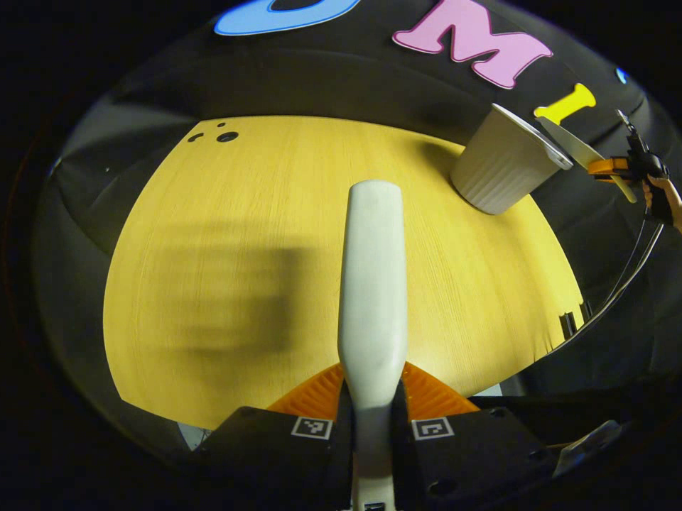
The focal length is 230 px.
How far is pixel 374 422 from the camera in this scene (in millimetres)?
81

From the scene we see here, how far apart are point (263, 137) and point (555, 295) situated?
31.94 inches

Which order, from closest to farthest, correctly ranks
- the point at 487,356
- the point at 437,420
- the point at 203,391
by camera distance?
1. the point at 437,420
2. the point at 203,391
3. the point at 487,356

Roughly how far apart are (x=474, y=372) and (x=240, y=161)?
0.58 metres

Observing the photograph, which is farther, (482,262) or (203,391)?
(482,262)

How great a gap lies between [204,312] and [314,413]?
23.1 cm

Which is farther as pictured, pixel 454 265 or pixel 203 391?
pixel 454 265

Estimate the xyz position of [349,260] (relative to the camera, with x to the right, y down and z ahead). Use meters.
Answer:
(0.004, 0.003, 0.121)

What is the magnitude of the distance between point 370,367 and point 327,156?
1.407 feet

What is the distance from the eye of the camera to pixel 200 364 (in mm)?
211

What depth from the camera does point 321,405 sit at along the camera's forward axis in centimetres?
8.5

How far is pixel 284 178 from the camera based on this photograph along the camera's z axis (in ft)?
1.20

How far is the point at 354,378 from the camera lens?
0.09 m

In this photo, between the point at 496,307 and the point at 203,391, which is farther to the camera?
the point at 496,307

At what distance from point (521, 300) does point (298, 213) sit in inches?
17.78

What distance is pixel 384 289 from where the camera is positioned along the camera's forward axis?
111 mm

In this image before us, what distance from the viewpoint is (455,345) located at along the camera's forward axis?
27.8 cm

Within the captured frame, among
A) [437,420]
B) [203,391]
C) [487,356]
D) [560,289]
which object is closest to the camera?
[437,420]

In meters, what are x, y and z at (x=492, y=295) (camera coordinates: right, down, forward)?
(0.266, 0.081, 0.331)

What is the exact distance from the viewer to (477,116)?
1.340ft

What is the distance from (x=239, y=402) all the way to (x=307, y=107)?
0.66 m

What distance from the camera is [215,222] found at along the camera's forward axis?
304 millimetres

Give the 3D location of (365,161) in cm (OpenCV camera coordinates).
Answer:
(4.5, -21.8, 42.6)
